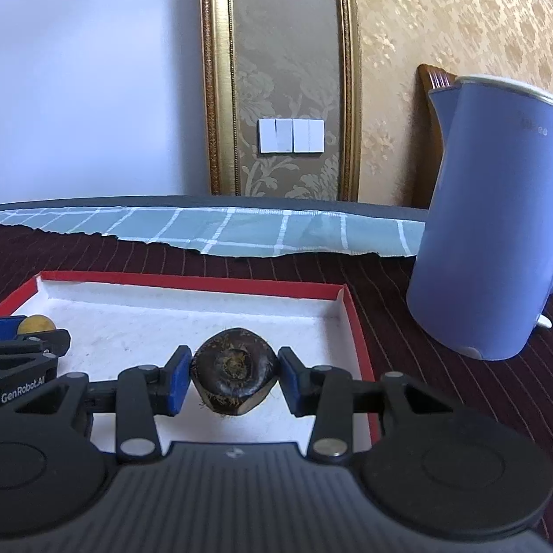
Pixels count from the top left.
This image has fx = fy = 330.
Which direction, as seen by the camera, would carry the blue kettle toward the dark hairy round fruit @ [233, 368] rather than away from it: left or right? -> left
If a tracker's offset is estimated x minus true x (rightward positive), and it put the estimate on the dark hairy round fruit @ [233, 368] when the truth was the blue kettle, is the offset positive or negative? -> negative
